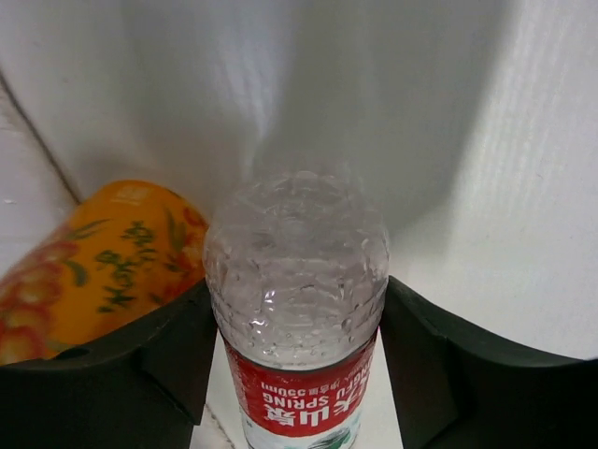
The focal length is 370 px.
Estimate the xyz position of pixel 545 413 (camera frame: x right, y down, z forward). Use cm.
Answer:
(3.3, 2.5, 4.9)

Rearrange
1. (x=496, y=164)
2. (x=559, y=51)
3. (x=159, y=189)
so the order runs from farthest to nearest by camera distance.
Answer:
(x=159, y=189), (x=496, y=164), (x=559, y=51)

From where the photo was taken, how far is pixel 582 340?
174 mm

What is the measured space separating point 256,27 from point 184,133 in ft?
0.155

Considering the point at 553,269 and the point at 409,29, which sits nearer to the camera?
the point at 409,29

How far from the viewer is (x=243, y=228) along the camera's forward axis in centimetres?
10.5

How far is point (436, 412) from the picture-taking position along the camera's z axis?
0.263 ft

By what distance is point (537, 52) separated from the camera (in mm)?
103

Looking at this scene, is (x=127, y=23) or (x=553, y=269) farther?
(x=553, y=269)

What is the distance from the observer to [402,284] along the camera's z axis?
0.129m

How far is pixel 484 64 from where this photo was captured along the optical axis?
10.7cm

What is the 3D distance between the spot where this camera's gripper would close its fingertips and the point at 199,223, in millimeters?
49

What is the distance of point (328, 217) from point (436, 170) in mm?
50

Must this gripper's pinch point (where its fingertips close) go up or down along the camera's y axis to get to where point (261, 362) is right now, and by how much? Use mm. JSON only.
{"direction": "down", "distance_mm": 18}

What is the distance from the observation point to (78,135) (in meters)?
0.145

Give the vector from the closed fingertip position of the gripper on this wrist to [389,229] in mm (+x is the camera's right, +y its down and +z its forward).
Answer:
(37, -21, 1)

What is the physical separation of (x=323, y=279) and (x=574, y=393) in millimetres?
65

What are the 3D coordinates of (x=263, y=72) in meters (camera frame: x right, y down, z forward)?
(-0.014, -0.051, 0.119)

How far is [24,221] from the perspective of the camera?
6.91 inches

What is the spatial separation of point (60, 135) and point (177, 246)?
6.6 centimetres

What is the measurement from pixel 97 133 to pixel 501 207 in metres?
0.157

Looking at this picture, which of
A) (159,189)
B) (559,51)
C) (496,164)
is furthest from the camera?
(159,189)

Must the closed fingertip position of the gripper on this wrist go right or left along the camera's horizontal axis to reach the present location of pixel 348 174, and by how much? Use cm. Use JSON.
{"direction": "right", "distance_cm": 1.9}

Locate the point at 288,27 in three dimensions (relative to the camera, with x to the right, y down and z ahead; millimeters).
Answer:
(-5, -60, 109)

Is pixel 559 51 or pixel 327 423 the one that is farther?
pixel 327 423

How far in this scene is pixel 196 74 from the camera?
122 millimetres
